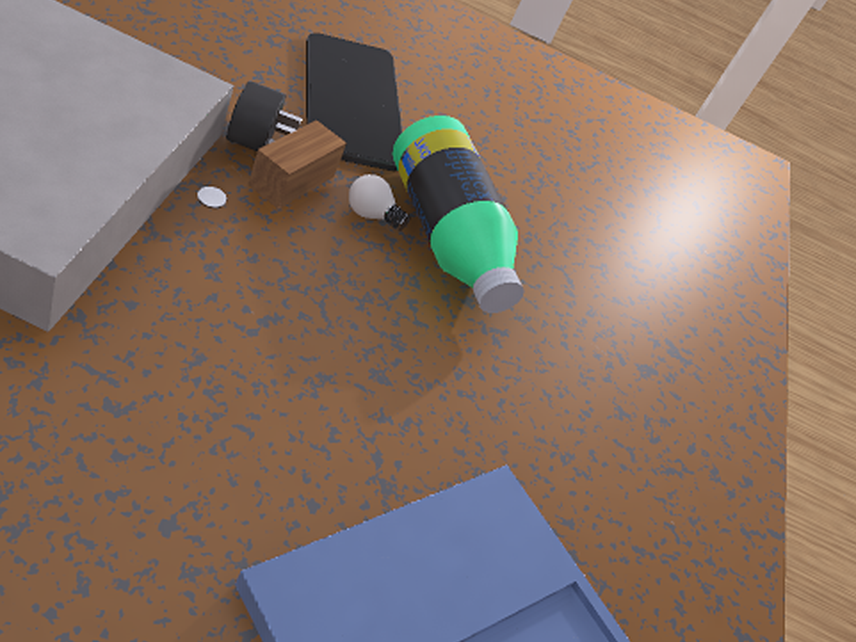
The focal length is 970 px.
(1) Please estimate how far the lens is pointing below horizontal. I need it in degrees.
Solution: 43
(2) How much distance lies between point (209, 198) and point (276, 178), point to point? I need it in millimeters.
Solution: 46
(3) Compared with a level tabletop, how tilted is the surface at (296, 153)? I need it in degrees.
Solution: 0
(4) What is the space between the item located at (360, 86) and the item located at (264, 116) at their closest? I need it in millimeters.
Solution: 8
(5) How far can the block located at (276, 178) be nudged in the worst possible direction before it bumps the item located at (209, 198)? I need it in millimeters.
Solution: 22
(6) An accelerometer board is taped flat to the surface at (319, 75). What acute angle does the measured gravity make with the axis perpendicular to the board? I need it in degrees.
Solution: 2
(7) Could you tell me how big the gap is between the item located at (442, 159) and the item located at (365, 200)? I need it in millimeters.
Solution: 7
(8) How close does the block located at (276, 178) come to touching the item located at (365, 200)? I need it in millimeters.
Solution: 22
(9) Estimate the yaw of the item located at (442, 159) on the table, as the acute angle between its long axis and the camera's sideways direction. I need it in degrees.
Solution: 71
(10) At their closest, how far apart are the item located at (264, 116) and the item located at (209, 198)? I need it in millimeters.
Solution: 47
